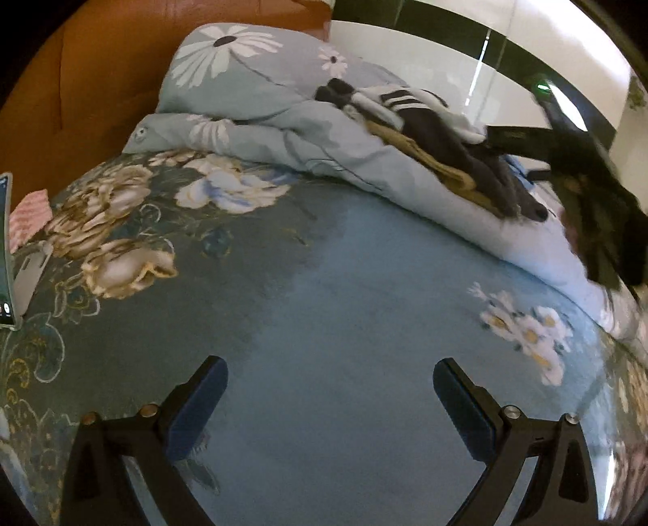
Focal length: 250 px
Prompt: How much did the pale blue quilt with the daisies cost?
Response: I can't tell what the quilt cost from this photo.

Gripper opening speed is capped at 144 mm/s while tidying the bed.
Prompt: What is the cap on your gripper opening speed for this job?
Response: My gripper opening speed is capped at 144 mm/s.

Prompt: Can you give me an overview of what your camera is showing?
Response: I see a bed with a blue-grey floral sheet, and a pale blue quilt with daisies heaped toward the back, with some dark, white and mustard clothing on it. Behind it are a brown headboard and a glossy white wall with a dark band. My two gripper fingers are at the bottom, and another dark device reaches in from the right.

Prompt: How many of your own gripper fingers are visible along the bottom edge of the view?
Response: Two fingers.

Prompt: Say whether point (145, 126) is located less than 0.2m from the camera that shot this.
Response: No

Prompt: Is it the case that point (508, 161) lies farther from the camera than point (150, 384)?
Response: Yes

Prompt: Given the bunched quilt near (283, 121) and the bedsheet near (324, 303), return the one farther from the camera. Reply in plain English.
Response: Between the bunched quilt near (283, 121) and the bedsheet near (324, 303), the greater distance from the camera belongs to the bunched quilt.

Prompt: Please estimate how far point (233, 415) lies from the bedsheet near (324, 303). Answer in m. Reply in plain English.
Response: The direct distance between point (233, 415) and the bedsheet near (324, 303) works out to 0.118m.

